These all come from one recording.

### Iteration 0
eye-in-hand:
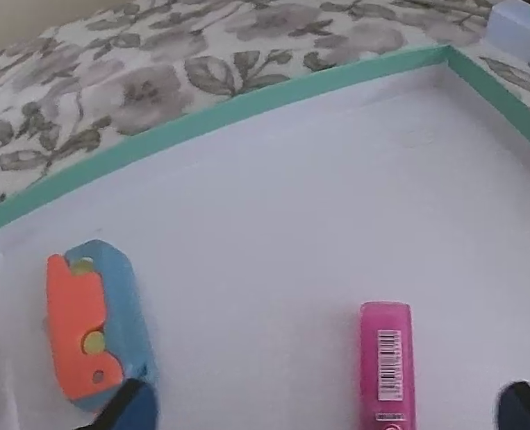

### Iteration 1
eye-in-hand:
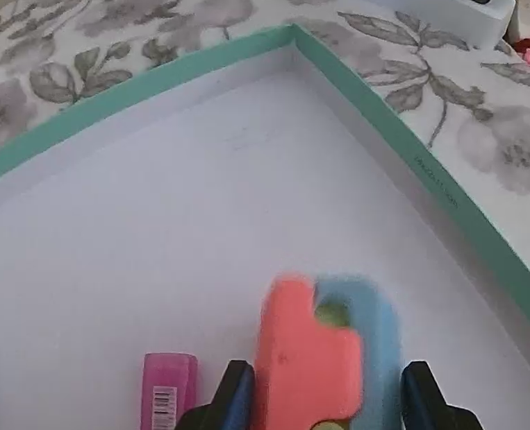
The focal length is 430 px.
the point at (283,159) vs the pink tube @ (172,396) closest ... The pink tube @ (172,396)
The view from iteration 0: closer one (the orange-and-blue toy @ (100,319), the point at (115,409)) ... The point at (115,409)
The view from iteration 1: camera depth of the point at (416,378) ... 9 cm
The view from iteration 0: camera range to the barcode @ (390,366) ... 14 cm
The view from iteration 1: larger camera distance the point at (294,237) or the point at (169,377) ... The point at (294,237)
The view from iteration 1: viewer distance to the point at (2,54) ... 29 cm
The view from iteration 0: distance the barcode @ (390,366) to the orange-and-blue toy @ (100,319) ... 11 cm
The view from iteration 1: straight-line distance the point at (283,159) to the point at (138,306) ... 9 cm
